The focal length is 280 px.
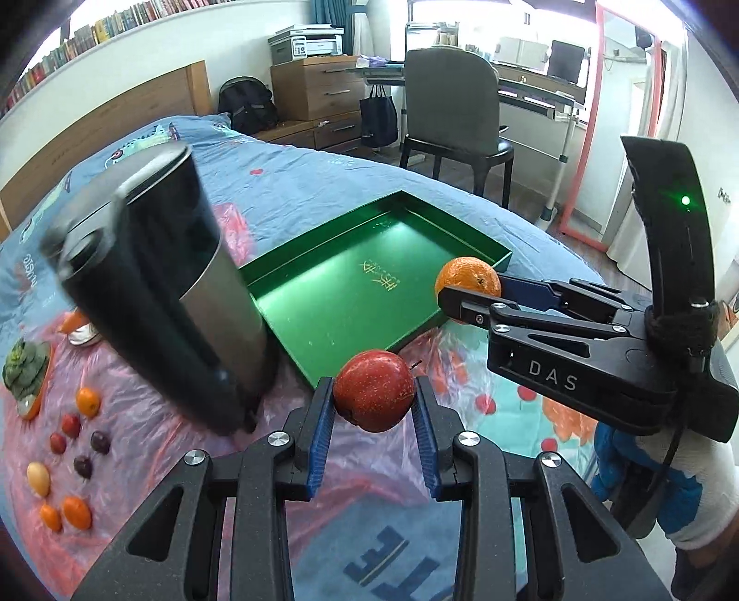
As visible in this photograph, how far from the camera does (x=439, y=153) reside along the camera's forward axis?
1.03 meters

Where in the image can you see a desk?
(540, 93)

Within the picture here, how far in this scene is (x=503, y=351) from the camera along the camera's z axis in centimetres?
10.0

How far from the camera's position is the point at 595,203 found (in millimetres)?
1247

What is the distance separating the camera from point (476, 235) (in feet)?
1.23

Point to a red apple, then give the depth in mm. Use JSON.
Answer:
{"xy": [374, 389], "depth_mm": 100}

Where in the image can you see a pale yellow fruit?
(38,478)

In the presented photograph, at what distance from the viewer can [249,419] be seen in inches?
9.31

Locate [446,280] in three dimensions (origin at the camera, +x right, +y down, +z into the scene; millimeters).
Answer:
(49, -21, 178)

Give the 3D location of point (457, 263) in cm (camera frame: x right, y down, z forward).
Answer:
(5.7, -3.2, 17.7)

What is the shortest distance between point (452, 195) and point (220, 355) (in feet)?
1.55

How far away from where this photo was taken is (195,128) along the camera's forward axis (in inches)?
35.62

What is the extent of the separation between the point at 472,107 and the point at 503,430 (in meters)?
1.08

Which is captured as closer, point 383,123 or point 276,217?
point 276,217

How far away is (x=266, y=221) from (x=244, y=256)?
0.12m

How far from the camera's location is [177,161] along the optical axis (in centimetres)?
11.7

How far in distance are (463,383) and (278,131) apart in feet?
5.42

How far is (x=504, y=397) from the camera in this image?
0.820 ft

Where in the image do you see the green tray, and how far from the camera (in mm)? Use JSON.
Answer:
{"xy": [295, 333], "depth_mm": 312}

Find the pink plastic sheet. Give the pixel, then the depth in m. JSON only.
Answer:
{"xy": [153, 430], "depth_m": 0.223}

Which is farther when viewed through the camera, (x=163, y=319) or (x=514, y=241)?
(x=514, y=241)
